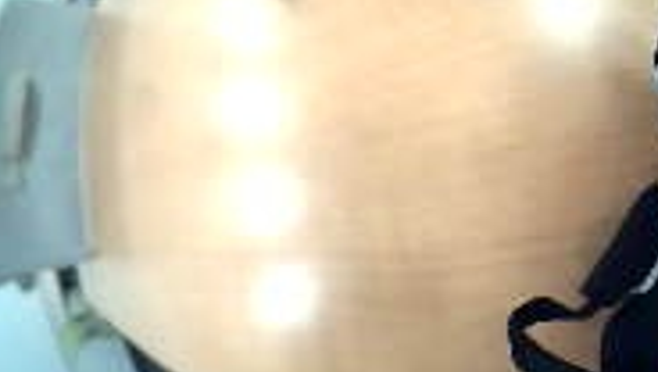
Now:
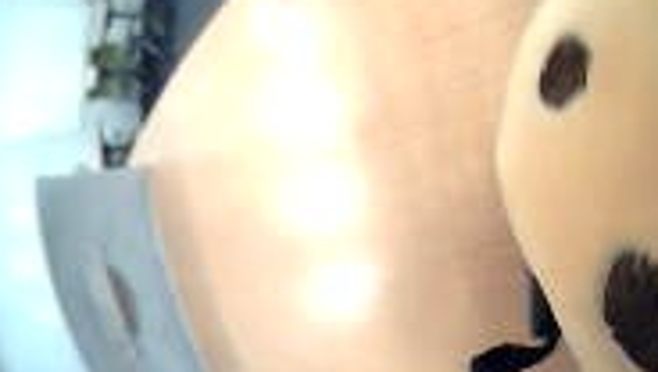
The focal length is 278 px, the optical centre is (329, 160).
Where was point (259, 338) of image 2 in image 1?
[161, 59]
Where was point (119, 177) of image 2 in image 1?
[70, 7]
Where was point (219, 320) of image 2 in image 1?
[123, 92]
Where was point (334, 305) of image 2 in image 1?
out of view
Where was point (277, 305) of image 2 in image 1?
out of view
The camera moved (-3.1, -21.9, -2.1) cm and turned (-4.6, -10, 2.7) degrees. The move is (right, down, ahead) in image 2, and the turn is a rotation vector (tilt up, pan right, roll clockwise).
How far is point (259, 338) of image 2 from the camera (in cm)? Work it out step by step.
Same point in image 1: (161, 59)
Lens distortion: too large to triangulate
Depth by eye ≈ 19.3 cm
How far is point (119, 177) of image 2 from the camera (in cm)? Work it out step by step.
Same point in image 1: (70, 7)
Lens distortion: too large to triangulate
Depth by eye ≈ 29.1 cm
